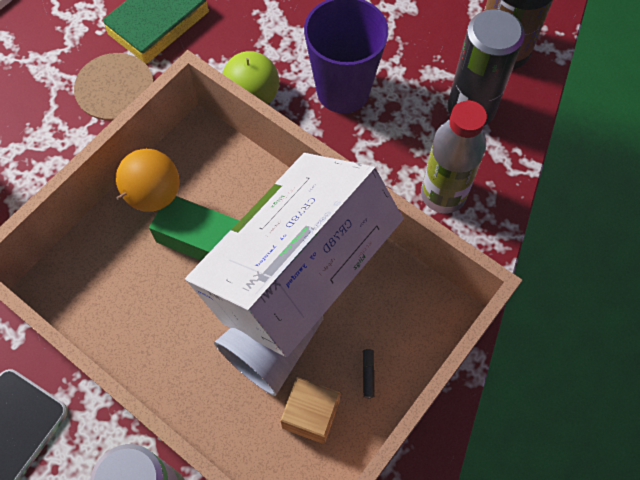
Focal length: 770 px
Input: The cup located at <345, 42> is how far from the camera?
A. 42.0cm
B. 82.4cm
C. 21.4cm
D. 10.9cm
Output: B
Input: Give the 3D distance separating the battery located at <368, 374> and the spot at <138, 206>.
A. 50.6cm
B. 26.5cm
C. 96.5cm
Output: B
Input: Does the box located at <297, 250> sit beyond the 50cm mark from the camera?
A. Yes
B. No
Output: A
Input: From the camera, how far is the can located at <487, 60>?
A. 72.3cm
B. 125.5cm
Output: A
